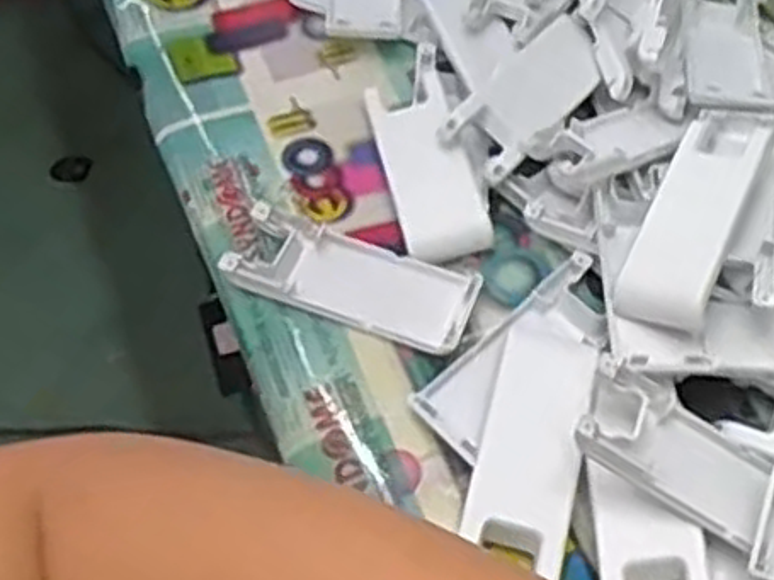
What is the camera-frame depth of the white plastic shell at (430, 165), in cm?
49.0
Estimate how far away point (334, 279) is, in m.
0.439
